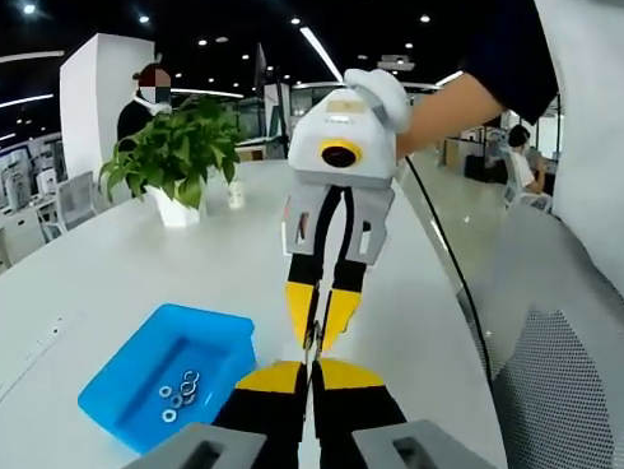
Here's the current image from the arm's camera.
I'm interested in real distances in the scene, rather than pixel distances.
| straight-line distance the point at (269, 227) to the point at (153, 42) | 3866 mm. |
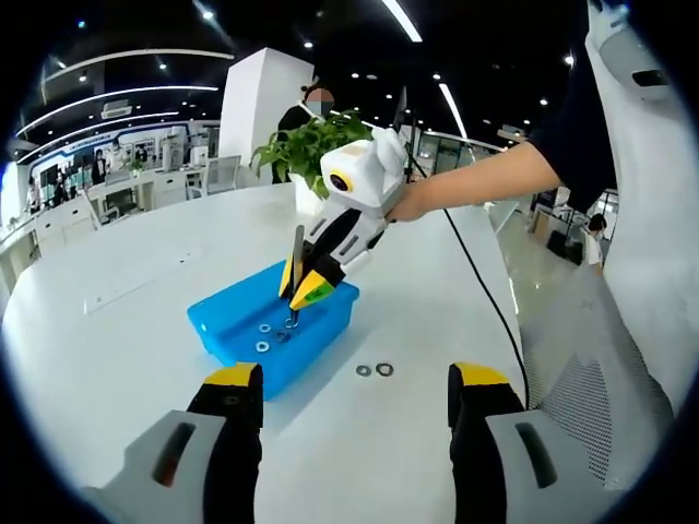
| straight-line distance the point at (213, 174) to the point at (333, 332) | 2523 mm. |
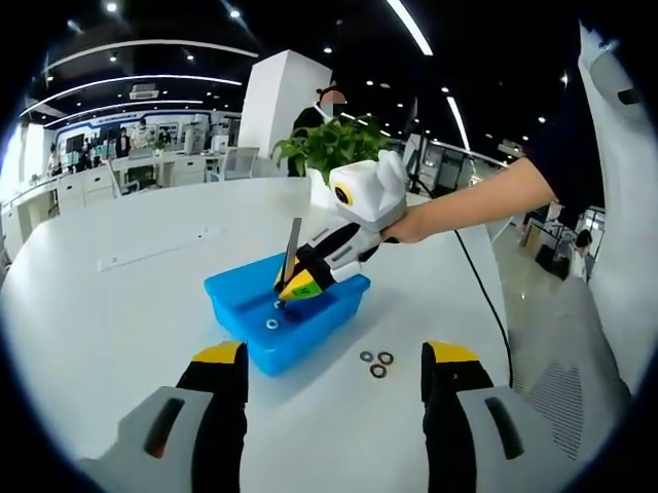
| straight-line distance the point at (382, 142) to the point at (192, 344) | 704 mm. |
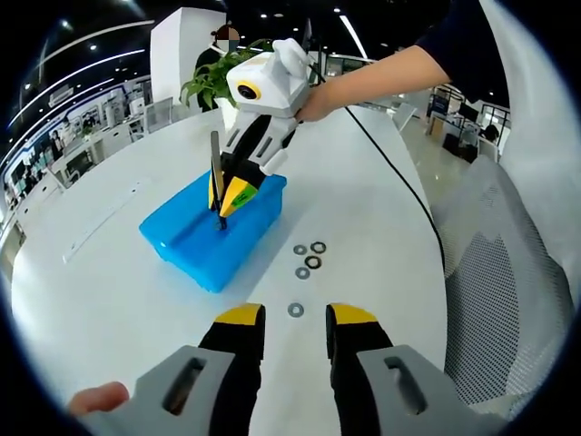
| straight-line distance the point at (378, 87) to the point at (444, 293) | 281 mm. |
